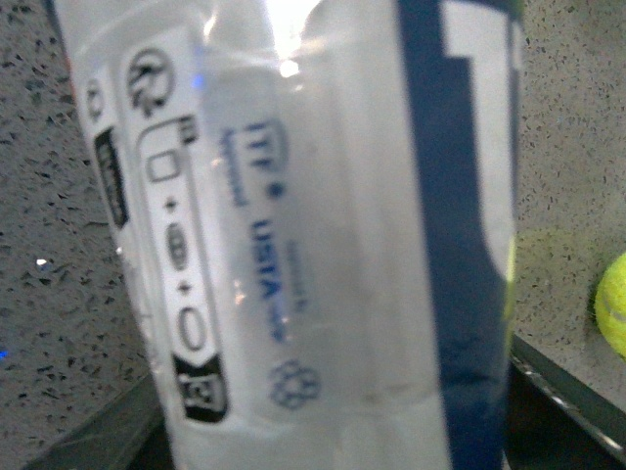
Which is closer to where the photo was taken from, the spot at column 570, row 122 or the spot at column 111, row 446?
[A] the spot at column 111, row 446
[B] the spot at column 570, row 122
=> A
what depth is the spot at column 586, row 114 at
[A] 0.085 metres
[B] 0.184 metres
=> B
Calculate the distance from the spot at column 551, row 314 to the spot at column 586, row 114.
[A] 0.047 metres
[B] 0.023 metres
[C] 0.097 metres
[D] 0.011 metres
=> C
Please give distance of the spot at column 111, row 446 from the spot at column 570, row 122.
[A] 0.110 metres
[B] 0.778 metres
[C] 0.406 metres
[D] 0.211 metres
=> D
Measure the spot at column 556, row 412 to the spot at column 5, row 248, straight line.
[A] 0.266 metres
[B] 0.121 metres
[C] 0.055 metres
[D] 0.025 metres
=> B
What is the depth value of the spot at column 551, row 314?
[A] 0.181 metres
[B] 0.360 metres
[C] 1.418 metres
[D] 0.714 metres
=> A
